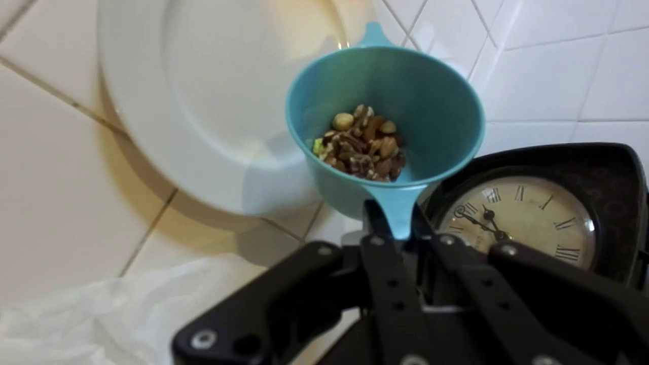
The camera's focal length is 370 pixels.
In this picture, how far from the camera is point <470, 253>?
123 mm
What's the range from the camera to point <171, 205>?
246 mm
Between point <221, 268> and point <588, 42>, which is at greater depth?
point <588, 42>
closest to cam between point <533, 96> and point <106, 305>?
point <106, 305>
depth from camera for point <124, 196>
227 mm
What's the distance between point <470, 253> and point <588, 42>?
405 mm
